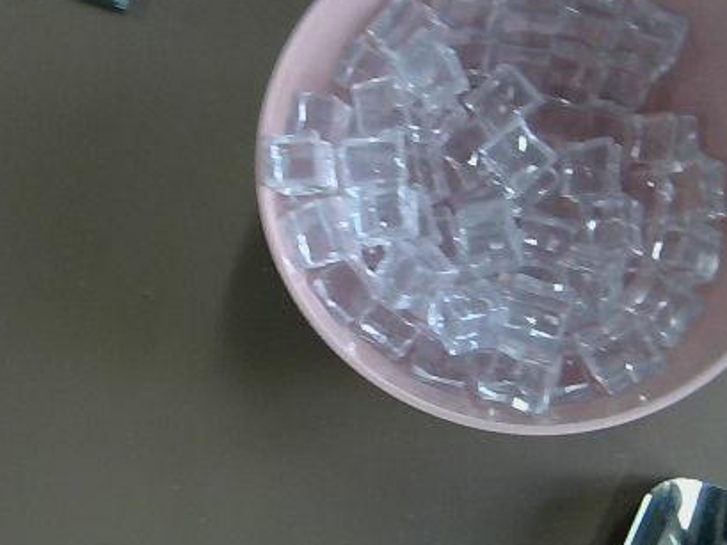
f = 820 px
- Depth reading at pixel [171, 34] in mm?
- The camera is 425 mm from pixel [171, 34].
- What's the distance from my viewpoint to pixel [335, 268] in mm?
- It's 325 mm away.
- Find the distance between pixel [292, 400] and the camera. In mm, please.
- 396 mm from the camera.
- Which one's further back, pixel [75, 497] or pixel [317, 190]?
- Pixel [75, 497] is further.
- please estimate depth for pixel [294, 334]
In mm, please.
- About 400 mm.
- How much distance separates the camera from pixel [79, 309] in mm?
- It's about 407 mm away.
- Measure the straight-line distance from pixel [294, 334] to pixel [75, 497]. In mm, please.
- Approximately 135 mm.
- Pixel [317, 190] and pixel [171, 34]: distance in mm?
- Best guess: 161 mm.
